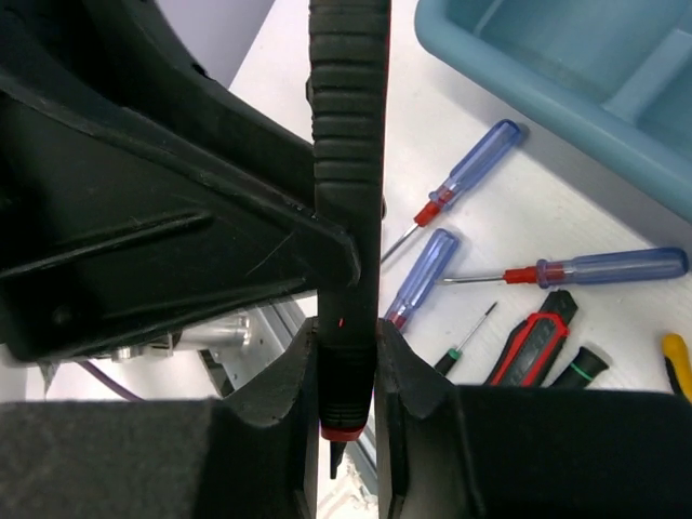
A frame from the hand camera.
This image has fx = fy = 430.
Input: Depth of the knife at (348,162) from the viewer? Answer in a sentence.
Output: Along the camera's viewing axis, the knife at (348,162) is 9.8cm out.
Input: From where this photo was taken, how far away is the point at (471,454)? Answer in a sentence.
Output: In camera coordinates, the point at (471,454) has a depth of 3.7cm.
Input: Looking from the camera, how much further away is the point at (554,220) than the point at (335,308)? Answer in a sentence.
Output: The distance from the camera to the point at (554,220) exceeds that to the point at (335,308) by 18.1cm.
Input: I wonder if the point at (162,74) is further away from the camera than the point at (169,349).
Output: Nope.
